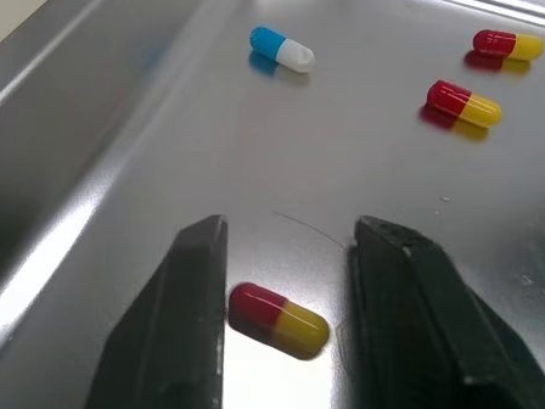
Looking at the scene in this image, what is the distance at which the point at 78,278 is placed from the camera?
9.4 cm

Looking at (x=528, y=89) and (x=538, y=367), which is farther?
(x=528, y=89)

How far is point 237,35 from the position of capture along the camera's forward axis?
0.141 meters

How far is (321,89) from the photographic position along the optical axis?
0.132m

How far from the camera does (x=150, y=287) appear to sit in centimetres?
7.5

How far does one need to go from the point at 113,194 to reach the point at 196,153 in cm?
2.2

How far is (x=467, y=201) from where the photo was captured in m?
0.115

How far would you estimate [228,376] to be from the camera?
8.7cm

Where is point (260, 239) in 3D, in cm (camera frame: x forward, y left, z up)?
(10.4, 0.2, -0.7)

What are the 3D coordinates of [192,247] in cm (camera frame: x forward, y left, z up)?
(8.4, 1.4, -0.8)

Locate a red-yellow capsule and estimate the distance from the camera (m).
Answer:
(276, 319), 0.089 m

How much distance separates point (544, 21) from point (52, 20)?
153 mm

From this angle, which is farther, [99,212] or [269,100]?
[269,100]

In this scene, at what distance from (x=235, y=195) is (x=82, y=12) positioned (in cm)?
5.4

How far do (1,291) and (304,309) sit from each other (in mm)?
57

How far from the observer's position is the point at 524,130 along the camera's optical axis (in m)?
0.131

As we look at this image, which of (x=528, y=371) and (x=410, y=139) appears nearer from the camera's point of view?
(x=528, y=371)

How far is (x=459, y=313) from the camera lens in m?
0.067
